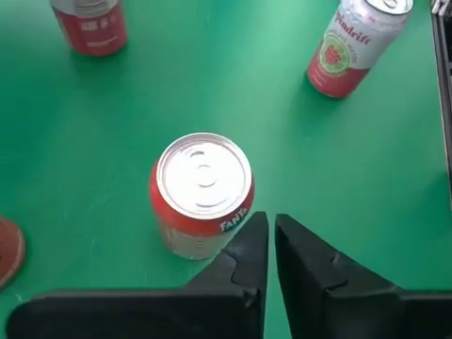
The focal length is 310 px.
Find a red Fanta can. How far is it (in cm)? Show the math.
Location: (201, 192)
Edge pixels: (153, 211), (253, 178)
Apparent size = √((253 - 153)² + (211 - 178)²) = 105 px
True size ≈ 6.0 cm
Depth = focal length · true size / apparent size = 310 · 6.0 / 105 = 17.7 cm
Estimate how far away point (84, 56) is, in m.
0.335
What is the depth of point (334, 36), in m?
0.312
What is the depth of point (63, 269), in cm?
25.0
